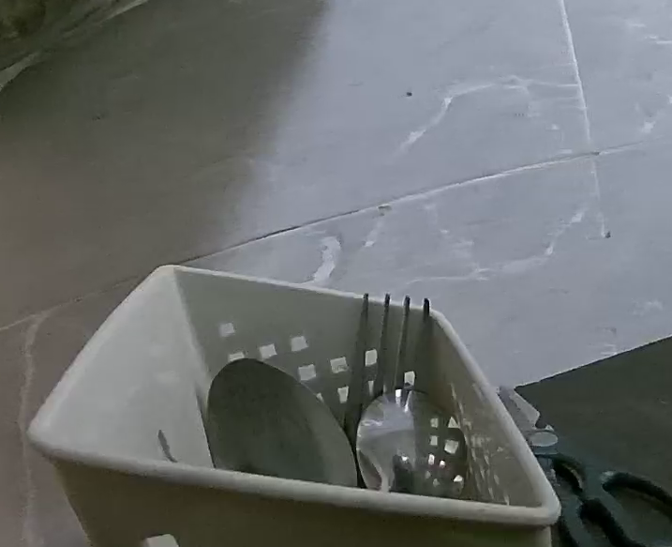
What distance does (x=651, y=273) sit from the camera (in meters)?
0.46

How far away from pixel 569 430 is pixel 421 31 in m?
0.25

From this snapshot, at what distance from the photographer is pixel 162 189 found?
1.267ft

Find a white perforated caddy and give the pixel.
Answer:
(317, 517)

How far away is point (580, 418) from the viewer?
0.39 metres

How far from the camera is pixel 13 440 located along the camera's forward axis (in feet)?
1.29

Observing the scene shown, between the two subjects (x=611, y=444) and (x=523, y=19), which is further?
(x=523, y=19)

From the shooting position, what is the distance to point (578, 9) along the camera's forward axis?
41.4cm

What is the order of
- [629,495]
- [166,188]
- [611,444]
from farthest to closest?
[166,188] > [611,444] > [629,495]

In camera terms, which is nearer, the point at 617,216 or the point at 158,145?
the point at 158,145

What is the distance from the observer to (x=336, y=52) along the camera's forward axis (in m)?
0.39

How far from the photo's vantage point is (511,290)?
1.444 ft

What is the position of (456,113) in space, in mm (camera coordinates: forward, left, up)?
(412, -72, 99)

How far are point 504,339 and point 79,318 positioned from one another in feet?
0.87

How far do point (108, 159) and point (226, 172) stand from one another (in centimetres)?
6.8

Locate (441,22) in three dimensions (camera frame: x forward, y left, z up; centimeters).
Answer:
(39.9, -6.1, 15.3)

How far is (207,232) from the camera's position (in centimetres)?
39.6

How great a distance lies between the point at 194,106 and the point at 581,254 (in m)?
0.26
